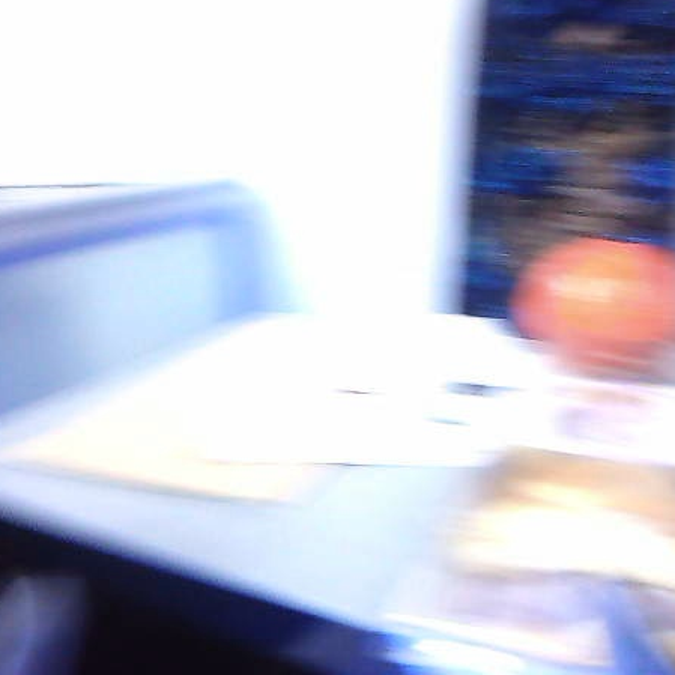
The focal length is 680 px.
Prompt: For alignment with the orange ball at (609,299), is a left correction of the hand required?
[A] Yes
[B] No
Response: B

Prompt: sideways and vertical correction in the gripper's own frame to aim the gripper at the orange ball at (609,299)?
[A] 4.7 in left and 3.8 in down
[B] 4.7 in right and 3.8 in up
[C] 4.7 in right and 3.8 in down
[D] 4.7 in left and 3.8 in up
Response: C

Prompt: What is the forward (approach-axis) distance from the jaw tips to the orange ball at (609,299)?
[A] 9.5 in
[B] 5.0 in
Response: A

